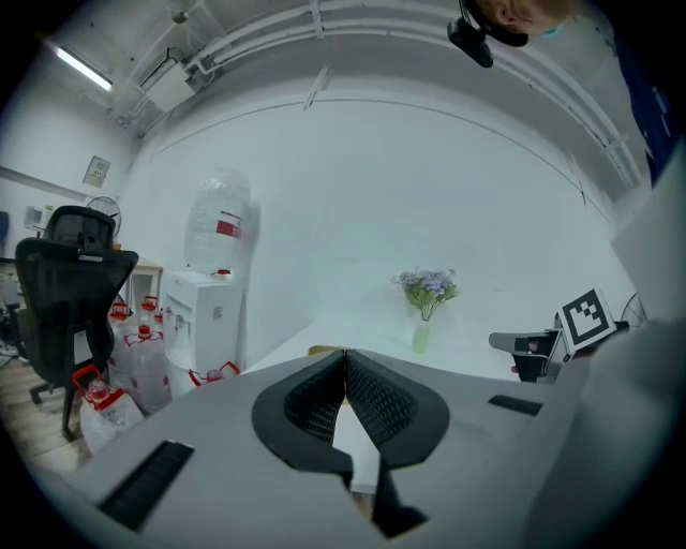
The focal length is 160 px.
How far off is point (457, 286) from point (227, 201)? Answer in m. roughly 1.158 metres
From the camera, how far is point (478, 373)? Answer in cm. roughly 39.8 centimetres
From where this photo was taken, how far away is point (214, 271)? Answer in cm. roughly 66.5 centimetres
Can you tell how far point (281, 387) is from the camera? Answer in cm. roughly 6.2 centimetres
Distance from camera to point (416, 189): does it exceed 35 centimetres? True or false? true
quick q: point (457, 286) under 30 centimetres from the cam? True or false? false
